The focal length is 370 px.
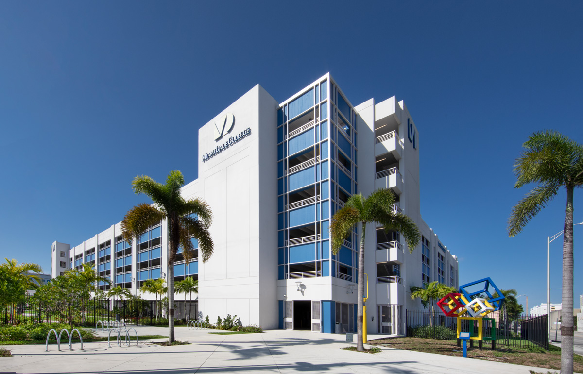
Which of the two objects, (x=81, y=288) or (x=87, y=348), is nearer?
(x=87, y=348)

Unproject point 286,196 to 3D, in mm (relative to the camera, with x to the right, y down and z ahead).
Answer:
(-468, 869, 33656)

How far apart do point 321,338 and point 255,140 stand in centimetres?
1733

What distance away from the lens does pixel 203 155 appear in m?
39.5

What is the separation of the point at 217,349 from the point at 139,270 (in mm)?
42571

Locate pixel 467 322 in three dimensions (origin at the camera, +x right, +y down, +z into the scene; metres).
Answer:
(17.09, 13.13, 35.59)

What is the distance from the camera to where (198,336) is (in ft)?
78.6

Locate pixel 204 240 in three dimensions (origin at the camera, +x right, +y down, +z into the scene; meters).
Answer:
(-5.45, 3.32, 22.92)

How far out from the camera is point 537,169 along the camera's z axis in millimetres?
13812

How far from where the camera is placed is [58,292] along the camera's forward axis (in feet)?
84.2

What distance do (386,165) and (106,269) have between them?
178ft

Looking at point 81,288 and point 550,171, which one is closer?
point 550,171

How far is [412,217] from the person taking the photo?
37.5 metres

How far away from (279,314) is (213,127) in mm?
20197

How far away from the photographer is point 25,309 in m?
28.0

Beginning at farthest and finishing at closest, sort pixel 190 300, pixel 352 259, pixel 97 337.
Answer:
pixel 190 300, pixel 352 259, pixel 97 337

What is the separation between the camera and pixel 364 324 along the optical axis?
19.4 m

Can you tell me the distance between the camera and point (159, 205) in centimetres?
2138

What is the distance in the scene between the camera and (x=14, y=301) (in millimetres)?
19766

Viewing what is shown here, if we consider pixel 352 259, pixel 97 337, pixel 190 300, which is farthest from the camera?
pixel 190 300

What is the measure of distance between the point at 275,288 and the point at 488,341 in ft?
54.6

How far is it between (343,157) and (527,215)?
1988cm

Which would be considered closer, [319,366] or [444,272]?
[319,366]
